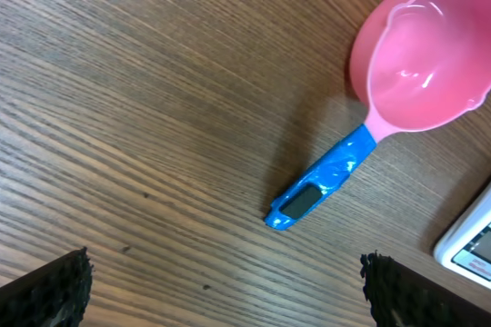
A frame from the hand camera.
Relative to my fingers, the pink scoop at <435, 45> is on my right.
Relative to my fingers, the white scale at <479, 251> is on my right.
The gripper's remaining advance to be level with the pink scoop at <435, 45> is eleven centimetres.
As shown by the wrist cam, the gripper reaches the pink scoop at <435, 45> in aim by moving up.
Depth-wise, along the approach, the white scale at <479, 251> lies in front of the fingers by eleven centimetres.
